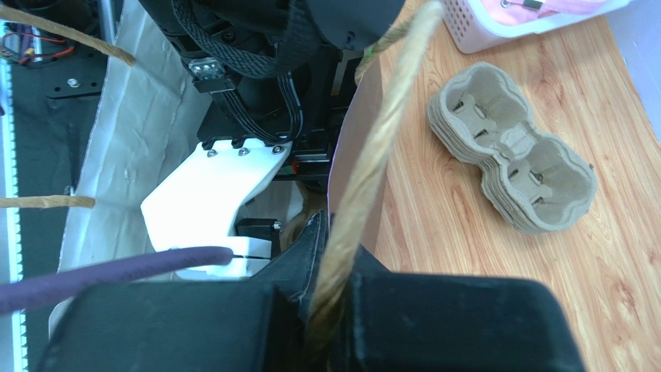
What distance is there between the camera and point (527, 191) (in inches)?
16.34

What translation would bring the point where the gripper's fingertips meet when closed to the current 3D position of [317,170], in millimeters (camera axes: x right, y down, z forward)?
(-4, -25, 37)

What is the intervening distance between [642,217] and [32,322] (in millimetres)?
777

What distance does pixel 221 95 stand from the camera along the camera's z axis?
0.549ft

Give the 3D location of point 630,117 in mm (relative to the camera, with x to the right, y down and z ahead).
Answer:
(464, -104, 504)

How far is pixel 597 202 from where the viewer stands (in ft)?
1.531

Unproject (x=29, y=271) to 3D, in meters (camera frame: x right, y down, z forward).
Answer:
(-0.321, 0.094, 0.356)

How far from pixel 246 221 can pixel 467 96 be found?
373 millimetres

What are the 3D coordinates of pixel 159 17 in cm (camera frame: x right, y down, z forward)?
(-6.8, -6.8, 13.5)

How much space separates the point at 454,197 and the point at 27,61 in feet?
1.834

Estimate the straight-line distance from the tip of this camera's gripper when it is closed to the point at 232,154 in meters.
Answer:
0.067

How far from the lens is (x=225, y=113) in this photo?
17.9cm

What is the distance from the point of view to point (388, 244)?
418 mm

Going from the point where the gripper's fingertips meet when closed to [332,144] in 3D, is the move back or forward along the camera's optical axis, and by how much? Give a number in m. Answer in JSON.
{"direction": "forward", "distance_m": 0.030}

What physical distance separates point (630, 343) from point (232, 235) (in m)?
0.551

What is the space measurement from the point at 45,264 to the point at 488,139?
52.4 cm

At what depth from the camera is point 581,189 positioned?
0.385 meters

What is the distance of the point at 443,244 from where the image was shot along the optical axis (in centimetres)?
42.7

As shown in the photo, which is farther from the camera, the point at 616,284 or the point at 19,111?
the point at 616,284

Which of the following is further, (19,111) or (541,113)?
(541,113)

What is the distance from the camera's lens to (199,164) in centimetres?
17.8

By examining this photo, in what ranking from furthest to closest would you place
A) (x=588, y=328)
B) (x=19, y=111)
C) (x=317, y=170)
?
1. (x=588, y=328)
2. (x=19, y=111)
3. (x=317, y=170)

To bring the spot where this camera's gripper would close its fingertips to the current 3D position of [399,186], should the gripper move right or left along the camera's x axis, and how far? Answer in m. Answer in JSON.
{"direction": "right", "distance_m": 0.097}

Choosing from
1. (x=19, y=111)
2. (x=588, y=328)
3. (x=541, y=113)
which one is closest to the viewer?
(x=19, y=111)

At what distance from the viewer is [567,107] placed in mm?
494

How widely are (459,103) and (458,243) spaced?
18.2 cm

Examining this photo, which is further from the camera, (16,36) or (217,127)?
(16,36)
